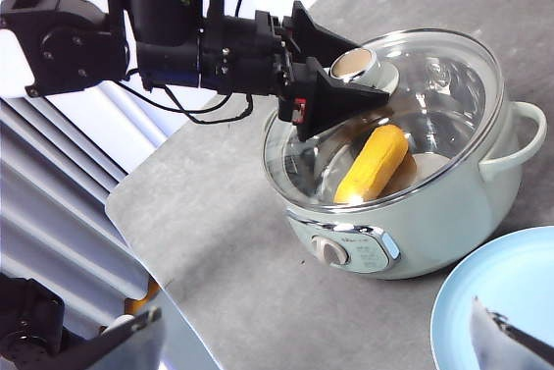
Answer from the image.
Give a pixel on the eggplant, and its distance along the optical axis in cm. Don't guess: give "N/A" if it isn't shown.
N/A
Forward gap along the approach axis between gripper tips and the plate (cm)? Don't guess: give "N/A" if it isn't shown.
20.6
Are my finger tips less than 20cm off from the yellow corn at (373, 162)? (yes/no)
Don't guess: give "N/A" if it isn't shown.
no
